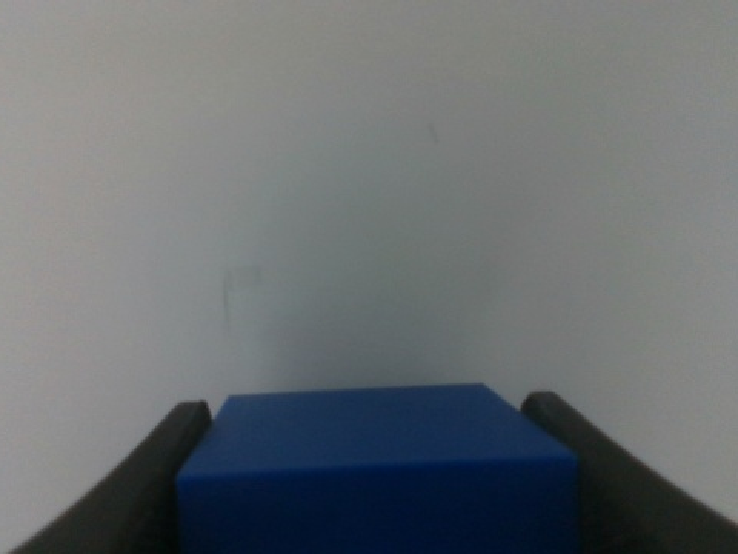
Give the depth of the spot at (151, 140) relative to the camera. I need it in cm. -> About 15.0 centimeters.
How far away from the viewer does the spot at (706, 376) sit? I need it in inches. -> Roughly 6.5 inches from the viewpoint.
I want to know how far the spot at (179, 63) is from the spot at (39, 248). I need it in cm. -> About 5.0 centimeters, straight-line.
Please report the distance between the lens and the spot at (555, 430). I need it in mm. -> Roughly 103 millimeters.
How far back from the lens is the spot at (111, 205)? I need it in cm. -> Estimated at 15.0 centimeters.
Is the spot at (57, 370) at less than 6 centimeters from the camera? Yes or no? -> No
